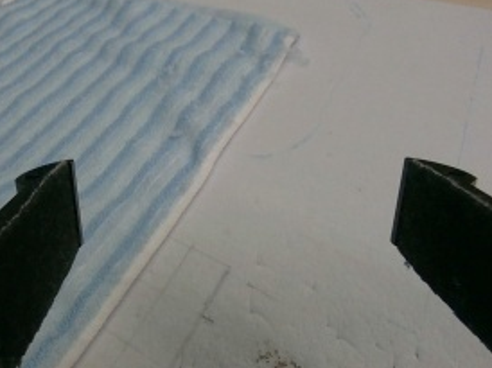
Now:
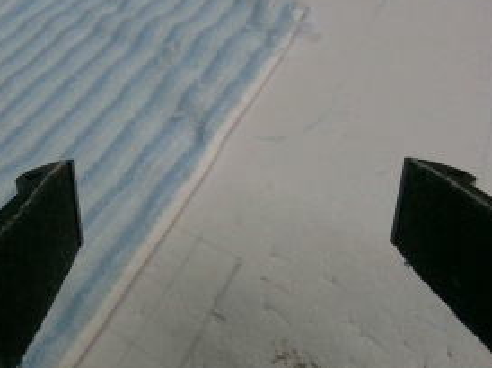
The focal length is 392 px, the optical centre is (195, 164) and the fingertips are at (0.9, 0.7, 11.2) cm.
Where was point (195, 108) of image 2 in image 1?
[192, 127]
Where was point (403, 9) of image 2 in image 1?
[385, 38]
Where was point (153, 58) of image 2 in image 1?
[153, 80]
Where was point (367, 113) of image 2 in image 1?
[349, 134]
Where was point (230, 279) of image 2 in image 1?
[219, 285]
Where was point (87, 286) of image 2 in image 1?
[88, 290]
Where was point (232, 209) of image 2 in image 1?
[223, 221]
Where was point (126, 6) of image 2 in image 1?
[129, 31]
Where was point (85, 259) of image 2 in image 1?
[86, 266]
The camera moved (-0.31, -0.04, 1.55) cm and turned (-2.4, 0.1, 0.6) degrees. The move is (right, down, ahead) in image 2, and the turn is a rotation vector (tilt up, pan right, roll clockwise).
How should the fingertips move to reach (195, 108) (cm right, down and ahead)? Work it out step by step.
Same point in image 1: (192, 127)
Lens distortion: small
Corrected for the turn = (192, 127) rotated by (2.4, -0.1, -0.6) degrees = (191, 110)
Parallax in x = 191 − 195 = -4 px, too small to triangulate
Depth by eye ≈ 21.2 cm
Right of the camera = (x − centre x) × depth ÷ focal length = (195 − 195) × 21.2 ÷ 392 = 0.0 cm
Down from the camera = (y − centre y) × depth ÷ focal length = (108 − 164) × 21.2 ÷ 392 = -3.0 cm
Offset = (right, down, depth) − fingertips = (0.0, -3.0, 21.2) − (0.9, 0.7, 11.2) = (-0.9, -3.7, 10.0) cm
Between the fingers? no
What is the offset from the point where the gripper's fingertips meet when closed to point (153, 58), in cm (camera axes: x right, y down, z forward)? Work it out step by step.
Same point in image 1: (153, 80)
Lens distortion: small
Corrected for the turn = (153, 80) rotated by (2.4, -0.1, -0.6) degrees = (151, 63)
Parallax in y = 63 − 58 = 5 px, too small to triangulate
Depth by eye ≈ 24.2 cm
Right of the camera = (x − centre x) × depth ÷ focal length = (153 − 195) × 24.2 ÷ 392 = -2.6 cm
Down from the camera = (y − centre y) × depth ÷ focal length = (58 − 164) × 24.2 ÷ 392 = -6.5 cm
Offset = (right, down, depth) − fingertips = (-2.6, -6.5, 24.2) − (0.9, 0.7, 11.2) = (-3.5, -7.2, 13.0) cm
Between the fingers? no
